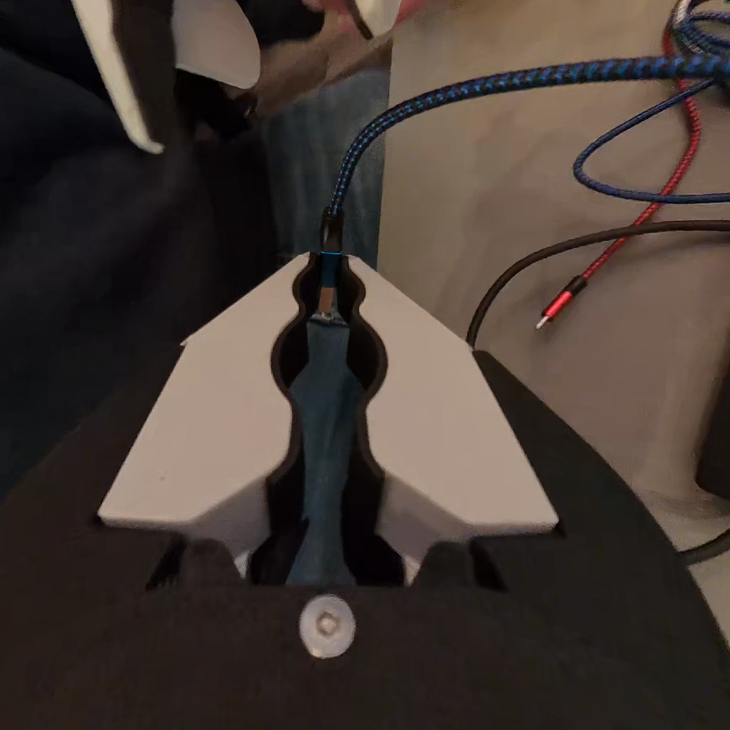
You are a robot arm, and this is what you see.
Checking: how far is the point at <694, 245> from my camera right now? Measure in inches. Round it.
From the lens, the point at <694, 245> is about 8 inches away.
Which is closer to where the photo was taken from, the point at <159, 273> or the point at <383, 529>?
Comparing the point at <159, 273> with the point at <383, 529>, the nearer to the camera is the point at <383, 529>.
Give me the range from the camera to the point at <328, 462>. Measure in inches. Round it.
The point at <328, 462> has a depth from the camera of 13 inches.
